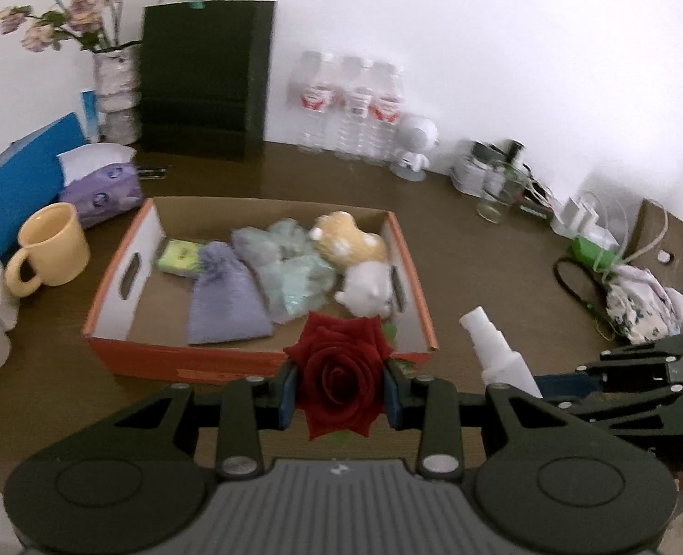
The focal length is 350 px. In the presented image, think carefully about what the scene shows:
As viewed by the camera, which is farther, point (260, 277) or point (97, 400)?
point (260, 277)

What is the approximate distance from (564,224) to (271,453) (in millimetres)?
741

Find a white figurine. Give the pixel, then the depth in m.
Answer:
[417, 150], 0.675 m

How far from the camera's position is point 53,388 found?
268 mm

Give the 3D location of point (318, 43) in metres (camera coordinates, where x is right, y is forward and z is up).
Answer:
(-0.047, 0.584, 0.474)

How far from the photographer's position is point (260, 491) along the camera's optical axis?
5.1 centimetres

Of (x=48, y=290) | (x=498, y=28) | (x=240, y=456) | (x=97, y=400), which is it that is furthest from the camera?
(x=498, y=28)

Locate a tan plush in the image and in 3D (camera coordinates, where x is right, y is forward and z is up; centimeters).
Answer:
(348, 242), at (0.9, 40.8, 4.1)

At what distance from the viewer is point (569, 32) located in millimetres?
475

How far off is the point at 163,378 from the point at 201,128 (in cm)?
50.8

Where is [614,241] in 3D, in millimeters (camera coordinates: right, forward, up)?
(696, 673, 92)

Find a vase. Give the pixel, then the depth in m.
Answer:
(113,94), 0.554 m

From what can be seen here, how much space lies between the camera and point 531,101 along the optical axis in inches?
24.07

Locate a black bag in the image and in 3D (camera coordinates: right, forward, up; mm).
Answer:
(205, 76), at (-254, 531, 375)

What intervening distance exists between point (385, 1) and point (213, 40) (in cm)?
33.3

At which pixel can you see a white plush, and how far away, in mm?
(367,288), 379 mm

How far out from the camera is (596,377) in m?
0.166

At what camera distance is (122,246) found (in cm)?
33.4

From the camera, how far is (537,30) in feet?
1.619

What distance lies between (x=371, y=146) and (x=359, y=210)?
31.7 cm

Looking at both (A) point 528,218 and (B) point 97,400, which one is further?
(A) point 528,218

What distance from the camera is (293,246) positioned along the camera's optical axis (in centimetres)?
41.7

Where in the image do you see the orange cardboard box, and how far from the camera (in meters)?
[177, 362], 0.282 meters
